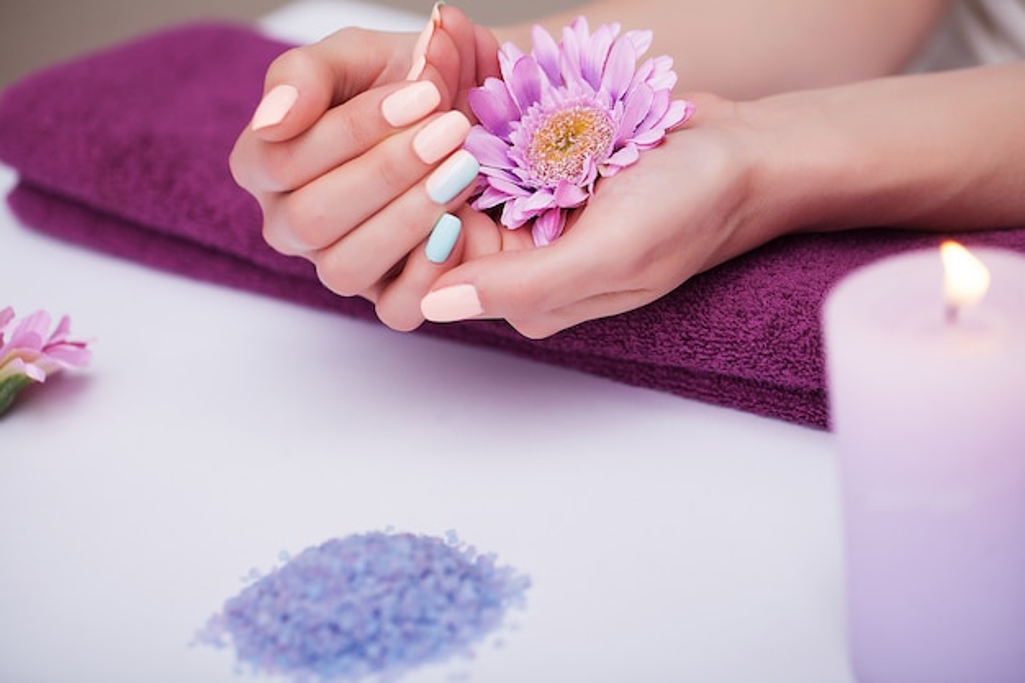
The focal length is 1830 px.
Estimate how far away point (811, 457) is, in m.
0.435
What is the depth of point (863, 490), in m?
0.341
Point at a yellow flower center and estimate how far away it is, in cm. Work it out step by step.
Pixel: (568, 143)
Endpoints: (531, 169), (606, 115)
Apparent size = √((606 − 531)² + (169 − 115)²) = 92 px
Real size ≈ 2.3 cm
Depth = focal length × real size / apparent size = 1830 × 2.3 / 92 = 45.8 cm
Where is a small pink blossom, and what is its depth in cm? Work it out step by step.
Pixel: (567, 122)
Endpoints: (474, 207), (650, 43)
Apparent size = √((650 − 474)² + (207 − 43)²) = 241 px
Real size ≈ 5.9 cm
Depth = focal length × real size / apparent size = 1830 × 5.9 / 241 = 44.8 cm
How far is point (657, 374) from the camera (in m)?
0.467
